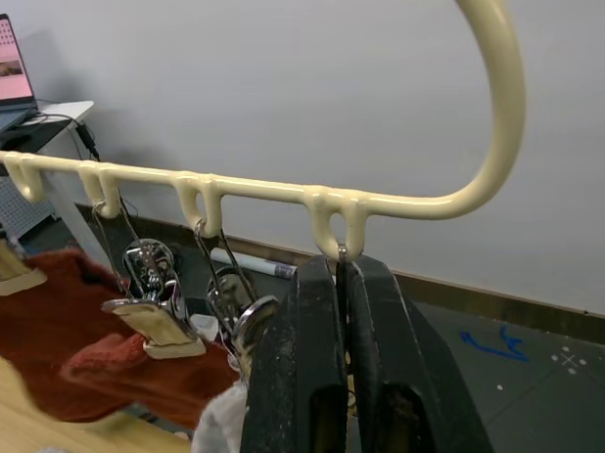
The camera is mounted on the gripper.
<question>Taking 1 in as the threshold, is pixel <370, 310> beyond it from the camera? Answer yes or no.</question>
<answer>yes</answer>
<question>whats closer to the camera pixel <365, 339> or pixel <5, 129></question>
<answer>pixel <365, 339></answer>
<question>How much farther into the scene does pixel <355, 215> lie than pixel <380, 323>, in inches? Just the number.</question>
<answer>1.0</answer>
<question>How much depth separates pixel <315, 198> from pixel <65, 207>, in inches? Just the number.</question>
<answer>35.5</answer>
